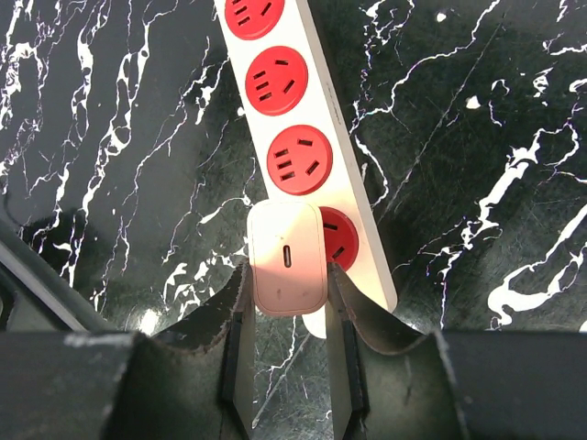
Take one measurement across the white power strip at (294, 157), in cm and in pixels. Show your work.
Physical span ≈ 5.0 cm
Edge pixels: (261, 168), (349, 141)
Apparent span = √((349 − 261)² + (168 − 141)²) = 92 px
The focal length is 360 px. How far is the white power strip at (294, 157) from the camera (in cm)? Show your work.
Distance from the camera = focal length × physical span / apparent span = 360 × 5.0 / 92 = 19.6 cm
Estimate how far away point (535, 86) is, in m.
0.17
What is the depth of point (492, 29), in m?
0.18
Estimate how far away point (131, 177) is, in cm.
27.2
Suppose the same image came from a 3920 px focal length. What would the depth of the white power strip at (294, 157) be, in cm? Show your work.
Distance from the camera = focal length × physical span / apparent span = 3920 × 5.0 / 92 = 213.0 cm
